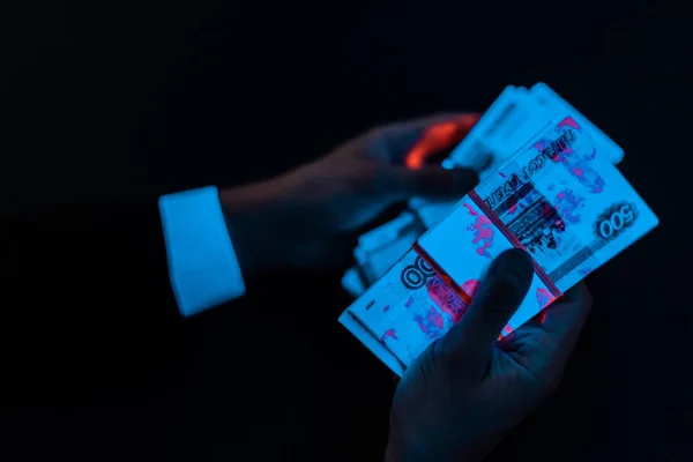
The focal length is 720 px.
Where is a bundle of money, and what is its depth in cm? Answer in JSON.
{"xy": [494, 220], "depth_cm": 33.5}
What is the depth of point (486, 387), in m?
0.33
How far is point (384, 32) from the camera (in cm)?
41.7
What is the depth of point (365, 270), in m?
0.39
